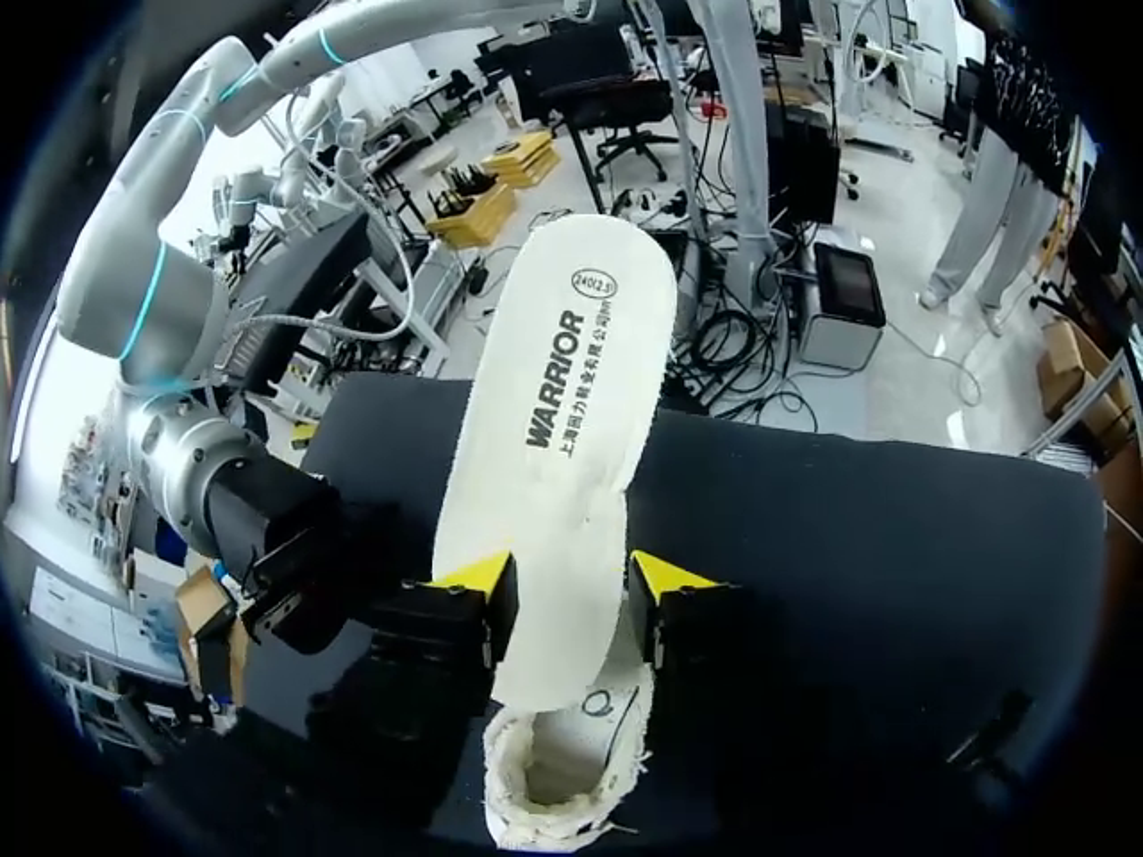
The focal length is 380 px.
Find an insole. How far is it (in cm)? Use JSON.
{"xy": [568, 375], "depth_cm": 13.9}
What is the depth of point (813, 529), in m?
0.243
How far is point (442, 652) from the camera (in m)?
0.067
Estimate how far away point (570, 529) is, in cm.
14.2
